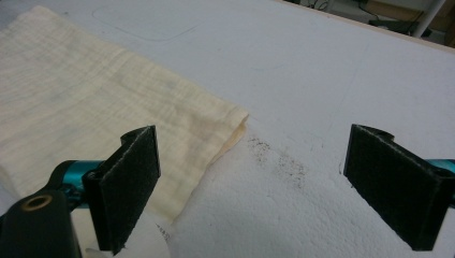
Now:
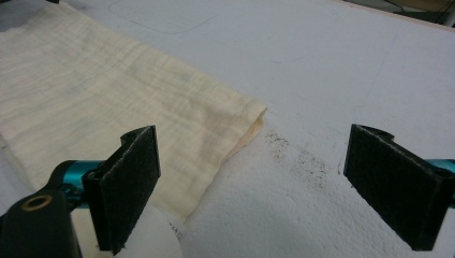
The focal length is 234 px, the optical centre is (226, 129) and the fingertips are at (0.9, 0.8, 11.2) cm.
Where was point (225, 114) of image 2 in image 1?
[209, 120]
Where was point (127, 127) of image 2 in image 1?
[113, 134]
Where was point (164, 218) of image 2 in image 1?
[152, 221]
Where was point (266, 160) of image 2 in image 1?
[249, 164]
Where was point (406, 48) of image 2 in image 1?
[377, 58]
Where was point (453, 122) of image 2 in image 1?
[417, 125]
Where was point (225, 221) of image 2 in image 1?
[211, 222]
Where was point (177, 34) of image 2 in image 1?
[162, 42]
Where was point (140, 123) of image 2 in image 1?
[126, 129]
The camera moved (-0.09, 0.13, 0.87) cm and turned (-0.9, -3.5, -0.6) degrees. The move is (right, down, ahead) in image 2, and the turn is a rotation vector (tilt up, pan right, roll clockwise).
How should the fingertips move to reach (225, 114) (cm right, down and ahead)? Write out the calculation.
Same point in image 1: (209, 120)
Lens distortion: small
With the camera's turn undone = (209, 120) rotated by (0.9, 3.5, 0.6) degrees = (223, 116)
Parallax in x = 223 - 225 = -2 px, too small to triangulate
Estimated depth ~ 18.8 cm
Right of the camera = (x - centre x) * depth / focal length = (225 - 226) * 18.8 / 234 = -0.1 cm
Down from the camera = (y - centre y) * depth / focal length = (114 - 129) * 18.8 / 234 = -1.2 cm
Offset = (right, down, depth) - fingertips = (-0.1, -1.2, 18.8) - (0.9, 0.8, 11.2) = (-1.0, -2.0, 7.6) cm
Between the fingers? no
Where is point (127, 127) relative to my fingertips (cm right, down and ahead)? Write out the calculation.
Same point in image 1: (113, 134)
Lens distortion: small
With the camera's turn undone = (113, 134) rotated by (0.9, 3.5, 0.6) degrees = (130, 129)
Parallax in x = 130 - 127 = 3 px, too small to triangulate
Estimated depth ~ 17.7 cm
Right of the camera = (x - centre x) * depth / focal length = (127 - 226) * 17.7 / 234 = -7.5 cm
Down from the camera = (y - centre y) * depth / focal length = (127 - 129) * 17.7 / 234 = -0.2 cm
Offset = (right, down, depth) - fingertips = (-7.5, -0.2, 17.7) - (0.9, 0.8, 11.2) = (-8.4, -1.0, 6.5) cm
Between the fingers? no
